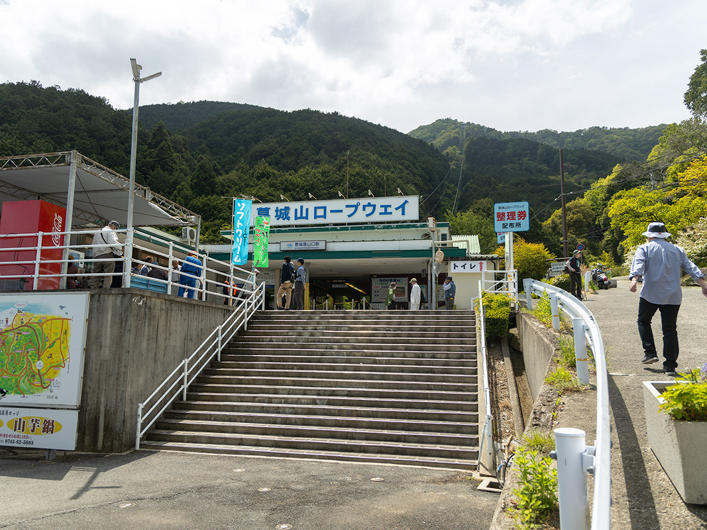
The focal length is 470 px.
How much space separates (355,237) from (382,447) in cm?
1750

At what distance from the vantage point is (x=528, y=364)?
11.0m

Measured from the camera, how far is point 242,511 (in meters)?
5.08

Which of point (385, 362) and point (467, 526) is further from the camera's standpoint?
point (385, 362)

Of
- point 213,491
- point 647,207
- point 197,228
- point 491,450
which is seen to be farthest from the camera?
point 647,207

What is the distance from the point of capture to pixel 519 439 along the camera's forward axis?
670 cm

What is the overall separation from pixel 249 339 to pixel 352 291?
61.8 feet

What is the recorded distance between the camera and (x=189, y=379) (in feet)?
34.4

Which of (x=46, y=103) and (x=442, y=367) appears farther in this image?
(x=46, y=103)

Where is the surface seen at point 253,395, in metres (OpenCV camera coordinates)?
(-2.09, 2.73, 9.85)

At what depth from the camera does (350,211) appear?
2516cm

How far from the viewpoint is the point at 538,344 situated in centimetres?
914

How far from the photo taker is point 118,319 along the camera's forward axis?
329 inches

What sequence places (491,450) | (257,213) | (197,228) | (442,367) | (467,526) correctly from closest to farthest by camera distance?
(467,526), (491,450), (442,367), (197,228), (257,213)

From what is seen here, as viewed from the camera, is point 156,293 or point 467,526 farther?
point 156,293

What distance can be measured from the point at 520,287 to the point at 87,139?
149 feet

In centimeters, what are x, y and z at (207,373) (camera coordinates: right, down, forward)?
(-341, 253, 1098)

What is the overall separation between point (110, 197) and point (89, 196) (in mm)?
615

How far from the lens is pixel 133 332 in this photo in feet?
27.7

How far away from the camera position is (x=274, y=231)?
2541 centimetres

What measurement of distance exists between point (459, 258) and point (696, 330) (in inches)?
604

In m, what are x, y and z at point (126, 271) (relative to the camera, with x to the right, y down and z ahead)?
(-4.18, 0.11, 8.62)

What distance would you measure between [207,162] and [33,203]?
1819 inches
